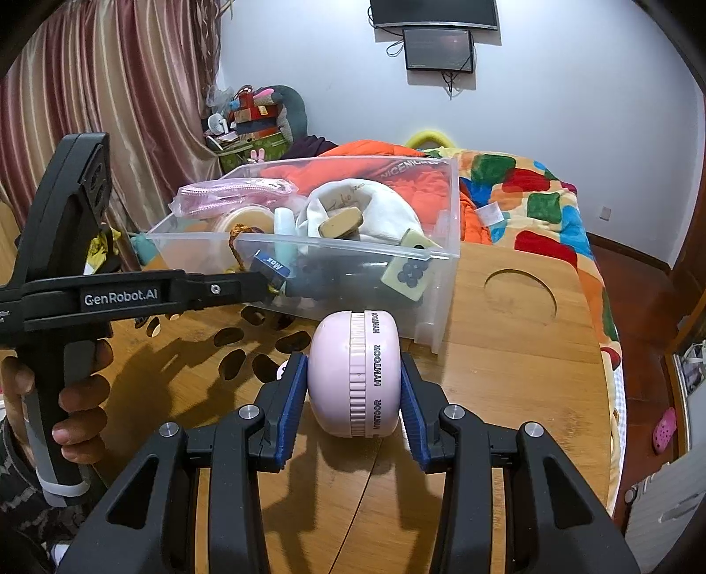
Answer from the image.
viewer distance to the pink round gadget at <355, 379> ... 9.7 centimeters.
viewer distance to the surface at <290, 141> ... 165.0 centimeters.
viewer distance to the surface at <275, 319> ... 20.7 centimeters.
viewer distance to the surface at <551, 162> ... 120.3 centimeters.
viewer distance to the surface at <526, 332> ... 17.0 centimeters.
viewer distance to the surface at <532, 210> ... 54.4 centimeters.
